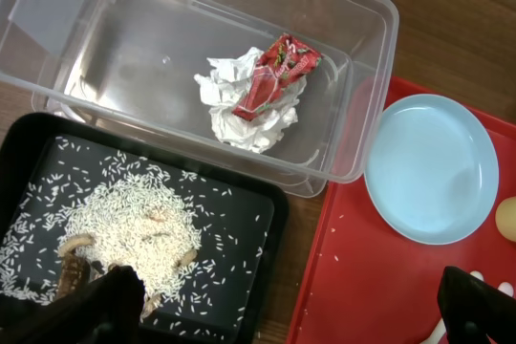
In the picture, is moving to the plate located at x=431, y=172 from the centre a move towards or away from the left edge?
Away from
If the plate located at x=431, y=172 were dragged vertically to the bottom of the photo, would the bottom-left quarter contain it?
No
